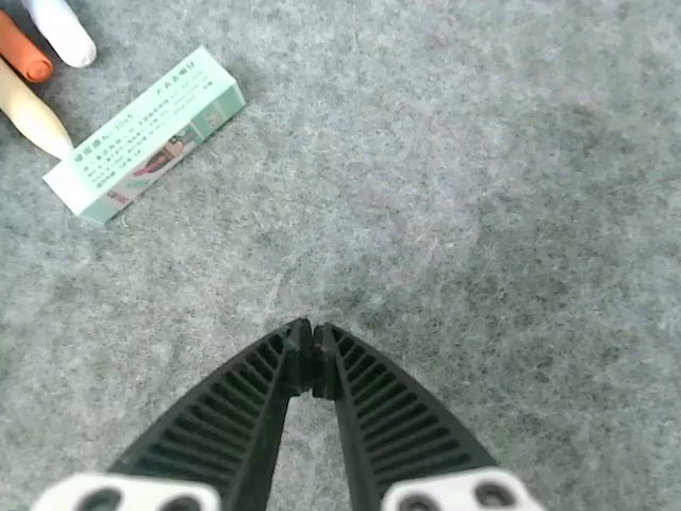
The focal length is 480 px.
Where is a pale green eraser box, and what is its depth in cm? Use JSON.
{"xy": [145, 132], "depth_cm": 13.4}
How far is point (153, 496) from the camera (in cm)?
7.0
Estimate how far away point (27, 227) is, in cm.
14.7
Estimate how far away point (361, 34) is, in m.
0.160
